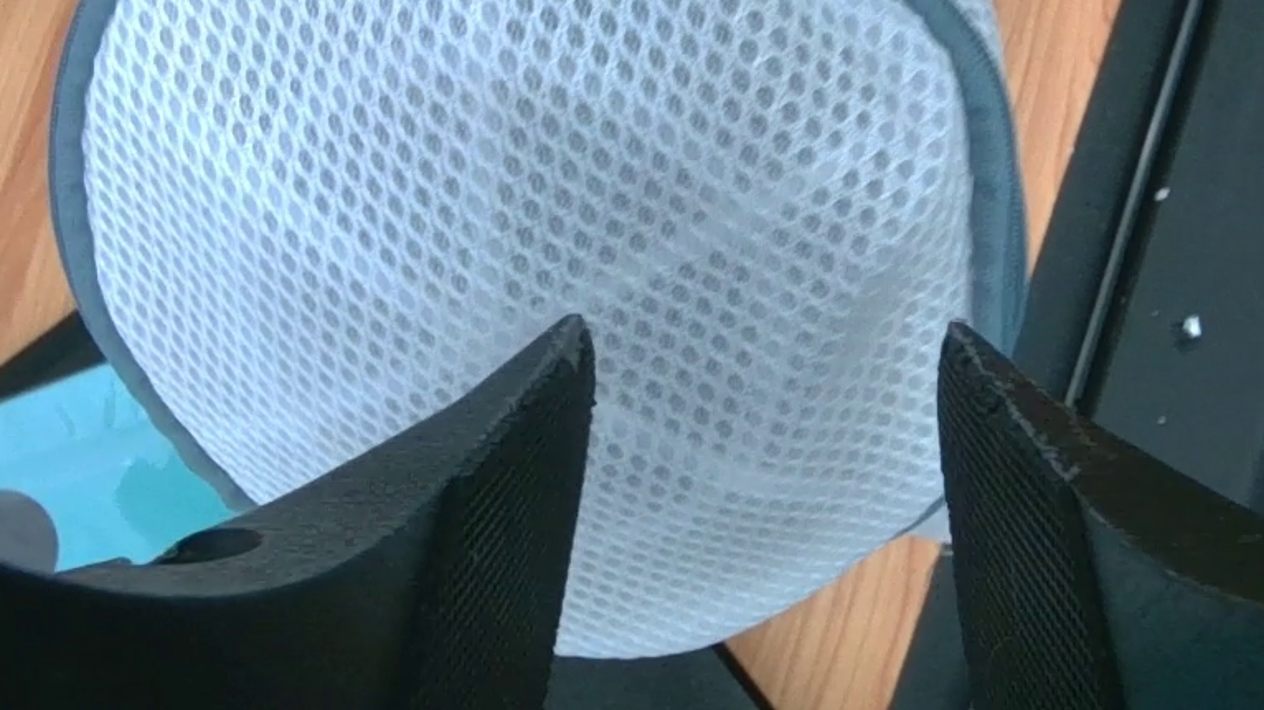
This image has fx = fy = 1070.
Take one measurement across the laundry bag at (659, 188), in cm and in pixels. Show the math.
Actual size ≈ 15.4 cm
Edges: (58, 238), (1014, 159)
Apparent size = sqrt((1014 - 58)^2 + (238 - 159)^2) = 959 px
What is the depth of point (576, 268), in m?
0.16
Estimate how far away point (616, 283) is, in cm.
16.4
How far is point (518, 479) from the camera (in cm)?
10.3
